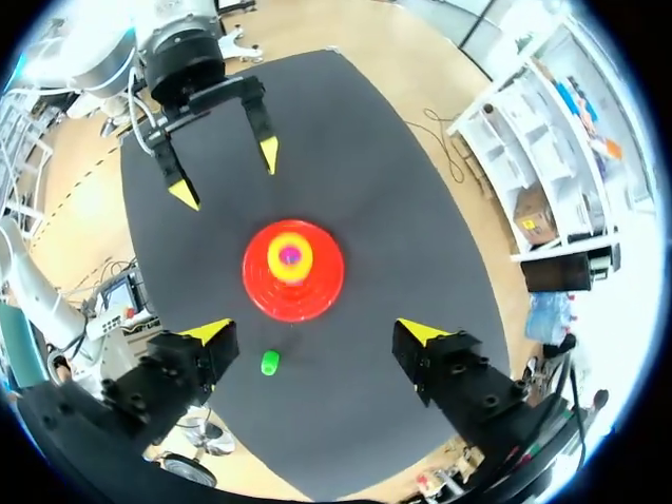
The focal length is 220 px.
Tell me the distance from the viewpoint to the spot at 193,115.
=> about 0.158m
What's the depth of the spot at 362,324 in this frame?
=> about 0.382m
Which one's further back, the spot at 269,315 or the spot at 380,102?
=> the spot at 380,102
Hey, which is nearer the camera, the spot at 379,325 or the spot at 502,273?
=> the spot at 379,325
